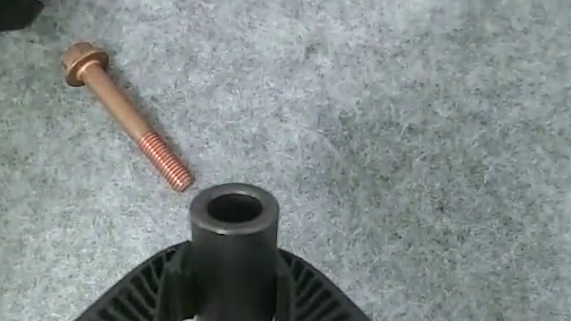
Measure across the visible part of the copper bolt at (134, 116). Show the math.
True size: about 7.2 cm
Endpoints: (67, 49), (190, 172)
Apparent size = sqrt((190 - 67)^2 + (172 - 49)^2) = 174 px
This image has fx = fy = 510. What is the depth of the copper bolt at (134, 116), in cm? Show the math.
Depth = focal length * true size / apparent size = 510 * 7.2 / 174 = 21.1 cm
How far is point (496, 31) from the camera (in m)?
0.21
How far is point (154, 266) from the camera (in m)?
0.12
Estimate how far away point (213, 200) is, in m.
0.12
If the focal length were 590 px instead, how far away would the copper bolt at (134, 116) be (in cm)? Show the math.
Depth = focal length * true size / apparent size = 590 * 7.2 / 174 = 24.4 cm
